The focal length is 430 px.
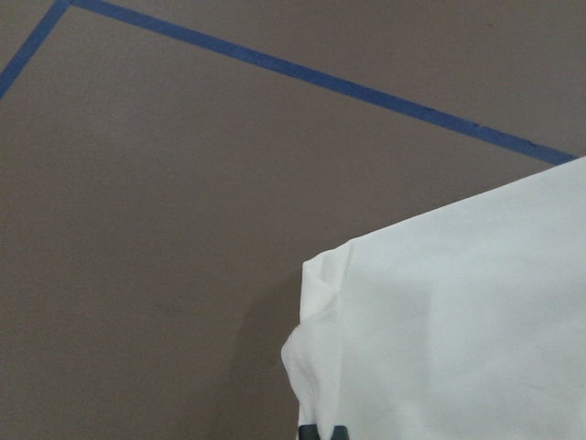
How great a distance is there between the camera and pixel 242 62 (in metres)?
0.259

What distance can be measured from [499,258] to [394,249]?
2.11 inches

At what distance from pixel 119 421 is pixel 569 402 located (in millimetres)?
207

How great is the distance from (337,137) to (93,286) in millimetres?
152

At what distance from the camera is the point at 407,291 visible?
210 mm

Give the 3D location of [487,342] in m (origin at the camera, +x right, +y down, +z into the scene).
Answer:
(0.093, 0.057, 0.204)

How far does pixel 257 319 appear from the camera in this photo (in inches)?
8.22

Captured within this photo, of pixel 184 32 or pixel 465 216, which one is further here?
pixel 184 32

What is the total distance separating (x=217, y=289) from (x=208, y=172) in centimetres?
6.5

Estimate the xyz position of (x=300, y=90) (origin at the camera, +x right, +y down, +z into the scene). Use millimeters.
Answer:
(4, -79, 253)

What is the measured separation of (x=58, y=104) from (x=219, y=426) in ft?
0.648

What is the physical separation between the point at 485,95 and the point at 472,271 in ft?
0.369

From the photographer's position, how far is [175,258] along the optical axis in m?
0.218

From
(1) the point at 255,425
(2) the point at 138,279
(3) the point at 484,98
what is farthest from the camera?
(3) the point at 484,98

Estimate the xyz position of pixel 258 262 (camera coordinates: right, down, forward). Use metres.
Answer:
(-0.018, 0.021, 0.218)

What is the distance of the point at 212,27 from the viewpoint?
10.51 inches

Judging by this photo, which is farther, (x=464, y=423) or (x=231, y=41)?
(x=231, y=41)

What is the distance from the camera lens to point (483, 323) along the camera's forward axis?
0.207 m

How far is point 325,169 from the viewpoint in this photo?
237 mm

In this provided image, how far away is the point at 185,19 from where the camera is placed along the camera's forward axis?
0.881 ft

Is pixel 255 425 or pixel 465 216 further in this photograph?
pixel 465 216

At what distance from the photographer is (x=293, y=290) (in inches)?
8.42

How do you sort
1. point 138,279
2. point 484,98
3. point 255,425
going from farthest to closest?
point 484,98 > point 138,279 > point 255,425
